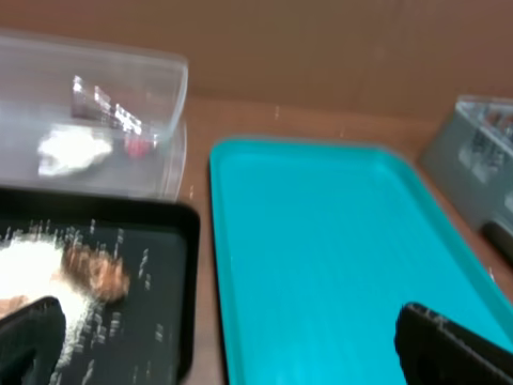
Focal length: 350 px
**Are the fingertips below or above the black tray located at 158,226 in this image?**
Below.

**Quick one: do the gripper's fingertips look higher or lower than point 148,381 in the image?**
Higher.

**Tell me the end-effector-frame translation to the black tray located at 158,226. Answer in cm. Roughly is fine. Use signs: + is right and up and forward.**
-8, -12, 25

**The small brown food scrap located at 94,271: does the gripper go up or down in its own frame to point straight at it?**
down

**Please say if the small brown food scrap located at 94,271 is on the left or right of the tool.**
left

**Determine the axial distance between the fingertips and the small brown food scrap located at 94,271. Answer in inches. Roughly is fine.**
7

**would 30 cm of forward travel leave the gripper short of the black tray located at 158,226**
No.

